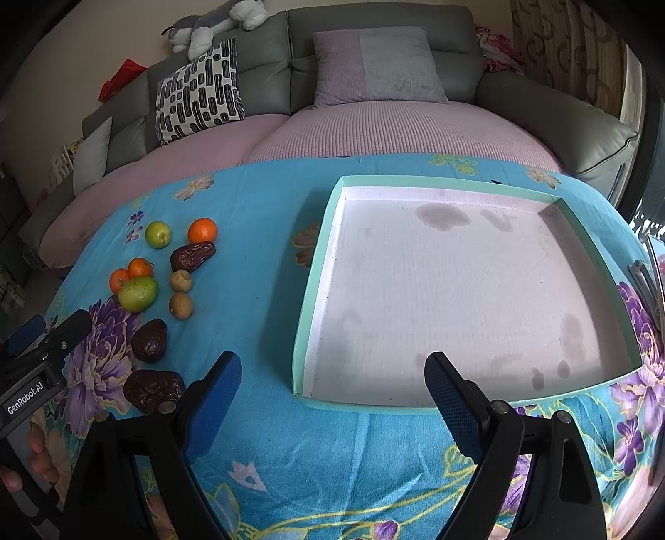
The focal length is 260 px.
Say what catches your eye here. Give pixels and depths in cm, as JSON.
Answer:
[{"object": "tray", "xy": [316, 299], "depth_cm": 17.1}]

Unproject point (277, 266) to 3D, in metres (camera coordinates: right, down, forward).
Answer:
(-0.050, -0.018, 0.235)

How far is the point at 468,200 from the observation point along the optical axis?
0.820 feet

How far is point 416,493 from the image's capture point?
105 millimetres

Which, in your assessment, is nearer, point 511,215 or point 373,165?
point 511,215

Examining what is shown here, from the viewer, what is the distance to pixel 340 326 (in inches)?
7.22

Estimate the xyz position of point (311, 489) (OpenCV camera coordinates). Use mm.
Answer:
(-11, 121, 115)

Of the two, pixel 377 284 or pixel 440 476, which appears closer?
pixel 440 476

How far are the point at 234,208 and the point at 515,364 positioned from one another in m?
0.35

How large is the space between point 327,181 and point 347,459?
0.31m

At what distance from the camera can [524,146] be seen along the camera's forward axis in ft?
1.19

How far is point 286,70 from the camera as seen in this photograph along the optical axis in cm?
71.6

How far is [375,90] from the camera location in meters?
0.56

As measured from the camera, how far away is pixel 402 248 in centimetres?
22.2

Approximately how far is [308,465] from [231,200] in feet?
1.09

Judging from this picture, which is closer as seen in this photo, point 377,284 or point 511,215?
point 377,284

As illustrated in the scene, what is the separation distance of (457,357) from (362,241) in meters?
0.13

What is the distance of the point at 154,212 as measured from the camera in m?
0.36
